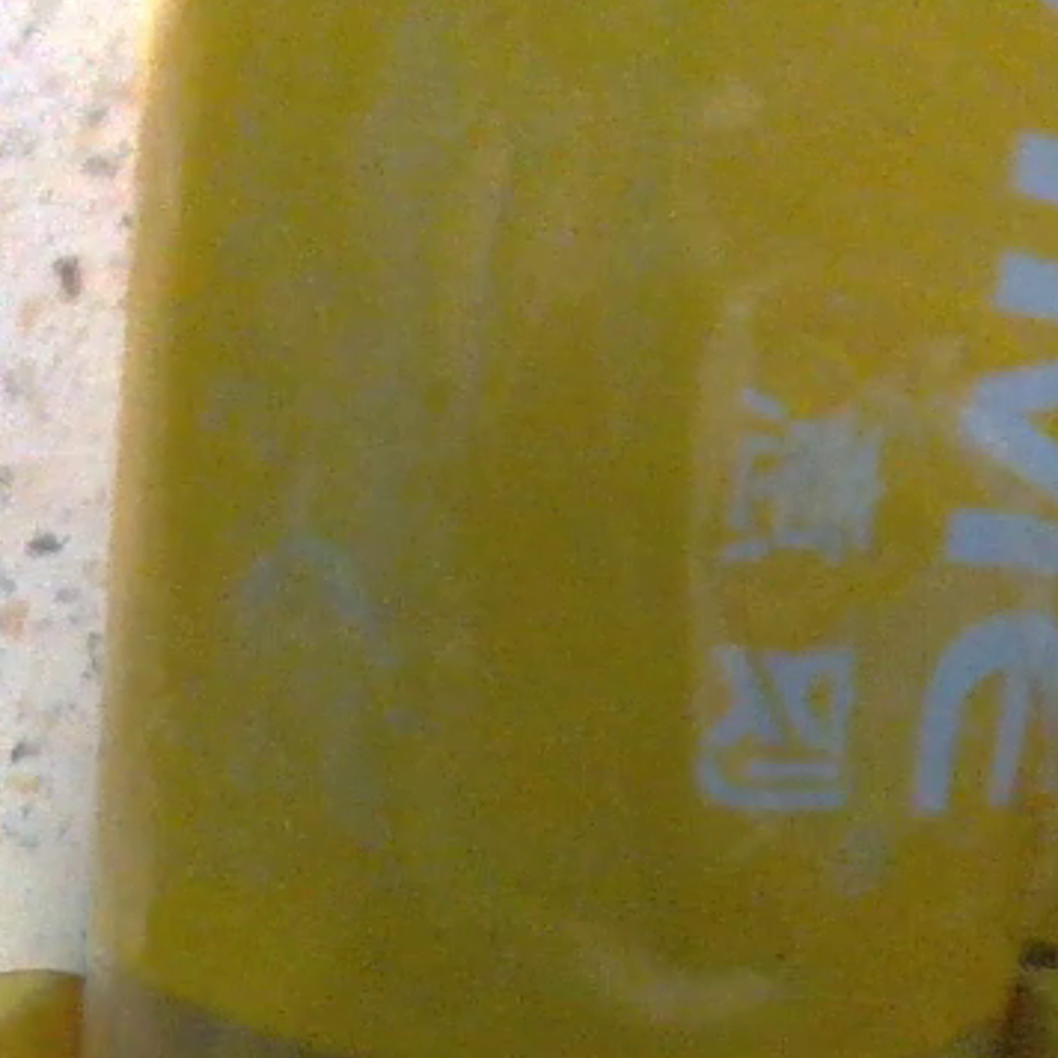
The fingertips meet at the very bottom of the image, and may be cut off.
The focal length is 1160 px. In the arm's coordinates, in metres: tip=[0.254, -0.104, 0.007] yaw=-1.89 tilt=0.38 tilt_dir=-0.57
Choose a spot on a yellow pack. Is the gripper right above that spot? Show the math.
Yellow pack: at (714, 328)
Where the gripper would land: (529, 1026)
Error right in the picture ~ 0.007 m
Error up in the picture ~ 0.052 m
Picture right, in the arm's axes = (cos(yaw), sin(yaw)) = (cos(-1.89), sin(-1.89)) = (-0.314, -0.949)
Picture up, in the arm's axes = (-sin(yaw), cos(yaw)) = (0.949, -0.314)
Move = error right * picture right + error up * picture up = 0.007 * (-0.314, -0.949) + 0.052 * (0.949, -0.314) = (0.047, -0.023) m
New position = tip + move = (0.254, -0.104) + (0.047, -0.023) = (0.301, -0.127) m
Length of the move = sqrt(0.047**2 + (-0.023)**2) = 0.052 m
Lined up (within 0.02 m)? 0.052 >= 0.02, so no
